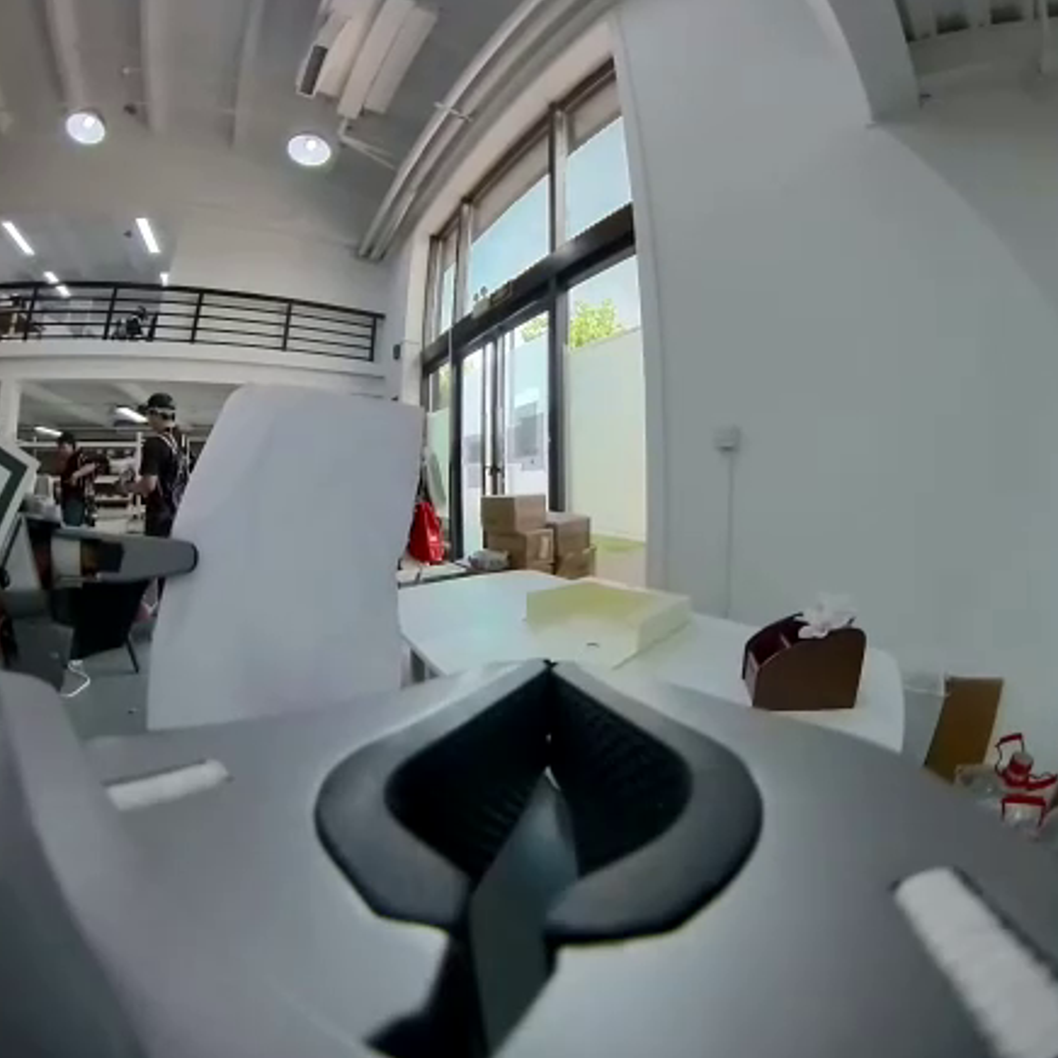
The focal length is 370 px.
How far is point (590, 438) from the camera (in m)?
2.305
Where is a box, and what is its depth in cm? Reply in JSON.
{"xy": [510, 515], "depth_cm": 166.4}
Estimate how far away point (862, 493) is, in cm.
94.3
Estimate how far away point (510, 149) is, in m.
2.979
